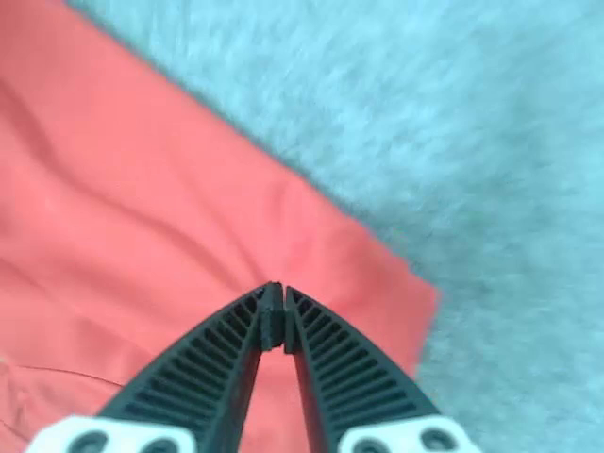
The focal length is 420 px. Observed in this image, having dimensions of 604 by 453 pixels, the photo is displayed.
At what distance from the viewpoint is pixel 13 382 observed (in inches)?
7.87

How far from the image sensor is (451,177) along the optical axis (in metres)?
0.215

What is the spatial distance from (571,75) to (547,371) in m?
0.157

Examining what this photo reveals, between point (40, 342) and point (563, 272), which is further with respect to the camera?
point (563, 272)

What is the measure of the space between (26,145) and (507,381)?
10.40 inches

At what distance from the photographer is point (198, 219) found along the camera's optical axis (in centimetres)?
20.2

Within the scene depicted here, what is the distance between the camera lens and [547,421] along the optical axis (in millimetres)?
238

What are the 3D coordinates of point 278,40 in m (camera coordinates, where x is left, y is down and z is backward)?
(0.015, -0.086, -0.196)

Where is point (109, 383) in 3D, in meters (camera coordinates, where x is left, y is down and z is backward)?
(0.097, 0.075, -0.205)

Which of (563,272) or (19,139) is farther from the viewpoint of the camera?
(563,272)

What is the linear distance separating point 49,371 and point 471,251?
215 mm

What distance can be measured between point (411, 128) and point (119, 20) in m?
0.141

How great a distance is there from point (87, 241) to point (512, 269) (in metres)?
0.212

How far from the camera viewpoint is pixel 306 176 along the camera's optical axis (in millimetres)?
206

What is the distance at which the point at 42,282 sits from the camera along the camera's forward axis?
19.6cm

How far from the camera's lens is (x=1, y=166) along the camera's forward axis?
0.617ft

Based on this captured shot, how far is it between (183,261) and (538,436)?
8.48 inches

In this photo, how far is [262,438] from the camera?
217 mm

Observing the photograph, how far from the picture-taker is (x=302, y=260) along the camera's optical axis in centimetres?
21.0

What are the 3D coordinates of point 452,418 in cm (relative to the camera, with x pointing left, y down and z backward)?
(-7.5, 10.2, -22.8)
